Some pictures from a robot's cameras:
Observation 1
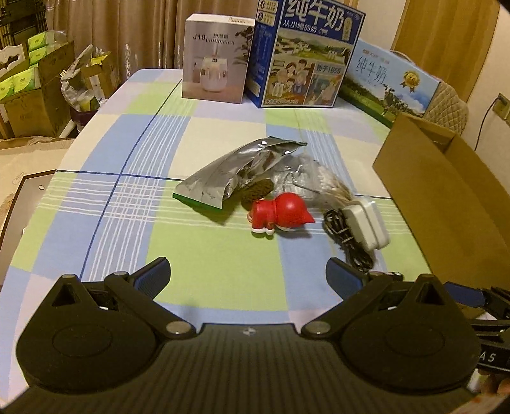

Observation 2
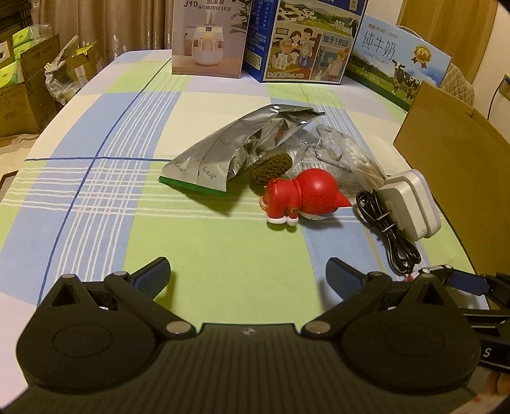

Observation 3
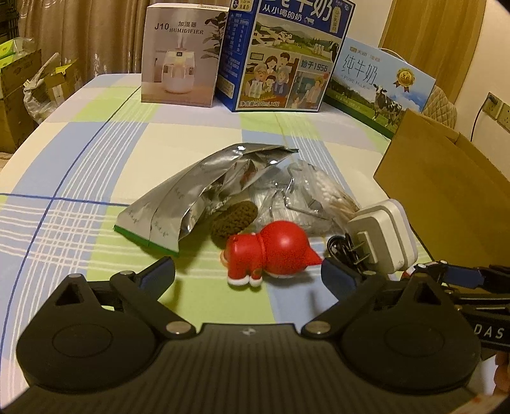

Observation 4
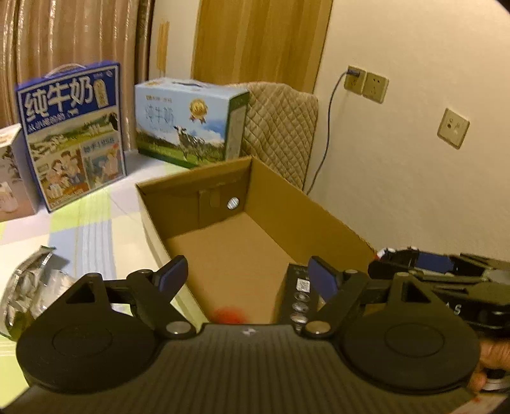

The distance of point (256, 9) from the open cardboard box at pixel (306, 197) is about 62 cm.
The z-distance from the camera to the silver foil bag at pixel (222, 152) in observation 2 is 20 cm.
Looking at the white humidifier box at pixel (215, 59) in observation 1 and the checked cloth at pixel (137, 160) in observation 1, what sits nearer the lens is the checked cloth.
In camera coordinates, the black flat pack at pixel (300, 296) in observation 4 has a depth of 26 cm.
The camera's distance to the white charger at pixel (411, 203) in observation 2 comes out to 17 cm.
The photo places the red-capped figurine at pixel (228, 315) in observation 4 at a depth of 32 cm.
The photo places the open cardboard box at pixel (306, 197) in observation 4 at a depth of 35 cm.
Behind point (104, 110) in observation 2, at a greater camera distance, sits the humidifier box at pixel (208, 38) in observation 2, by 5 cm.
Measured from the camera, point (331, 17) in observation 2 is 34 cm away.
